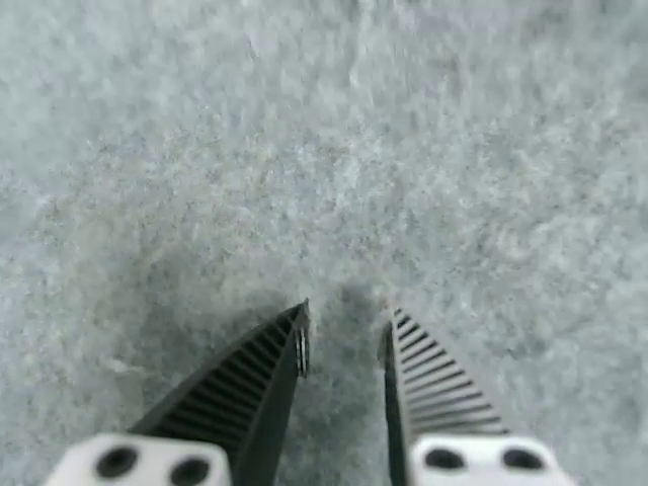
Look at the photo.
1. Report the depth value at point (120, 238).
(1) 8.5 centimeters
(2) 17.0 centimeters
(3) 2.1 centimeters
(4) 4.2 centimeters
2
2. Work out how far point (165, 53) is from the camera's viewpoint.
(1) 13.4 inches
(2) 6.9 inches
2
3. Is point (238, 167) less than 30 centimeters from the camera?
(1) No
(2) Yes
2
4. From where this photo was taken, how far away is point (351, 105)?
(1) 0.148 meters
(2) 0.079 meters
1
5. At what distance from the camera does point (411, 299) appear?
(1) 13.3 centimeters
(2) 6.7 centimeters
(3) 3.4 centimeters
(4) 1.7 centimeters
1
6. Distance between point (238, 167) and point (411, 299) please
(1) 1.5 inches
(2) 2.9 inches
2
